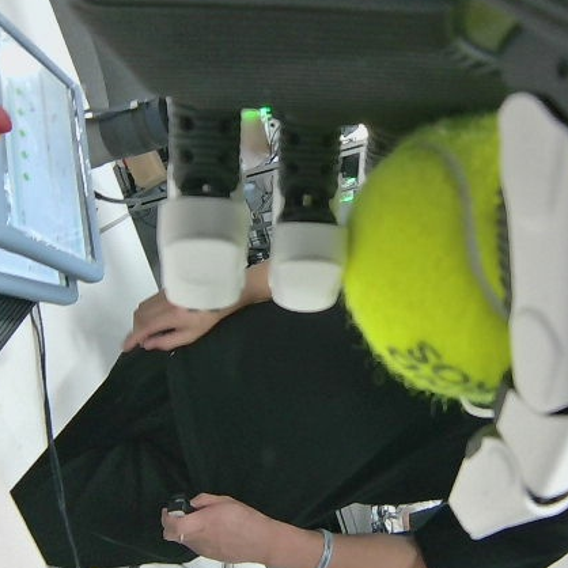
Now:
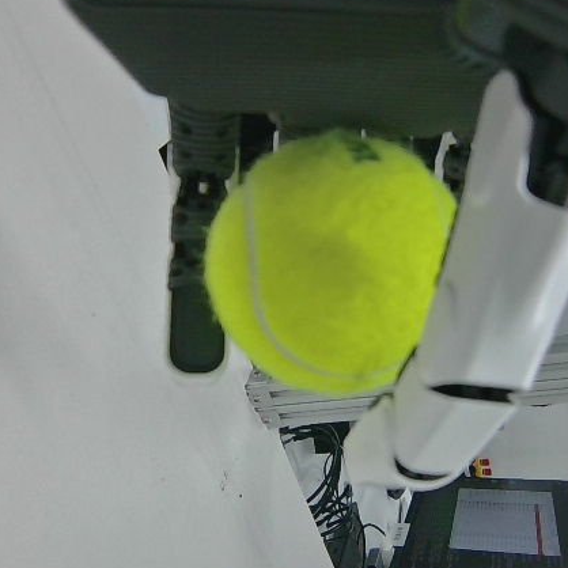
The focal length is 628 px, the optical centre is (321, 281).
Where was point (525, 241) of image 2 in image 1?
moved
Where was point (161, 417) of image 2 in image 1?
out of view
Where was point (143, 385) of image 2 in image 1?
out of view
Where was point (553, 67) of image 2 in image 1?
on the gripper
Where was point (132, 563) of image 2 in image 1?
out of view
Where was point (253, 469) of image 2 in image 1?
out of view
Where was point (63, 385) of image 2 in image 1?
out of view
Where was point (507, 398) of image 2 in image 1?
on the gripper
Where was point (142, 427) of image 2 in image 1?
out of view
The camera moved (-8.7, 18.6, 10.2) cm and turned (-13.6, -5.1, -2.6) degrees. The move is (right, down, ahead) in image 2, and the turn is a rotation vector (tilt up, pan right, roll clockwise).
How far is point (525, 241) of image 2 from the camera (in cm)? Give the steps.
In image 1: it moved, so can't triangulate
Depth by eye ≈ 7.8 cm
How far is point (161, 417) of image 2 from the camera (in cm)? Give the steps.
In image 1: out of view, so can't triangulate
Depth by eye ≈ 52.8 cm
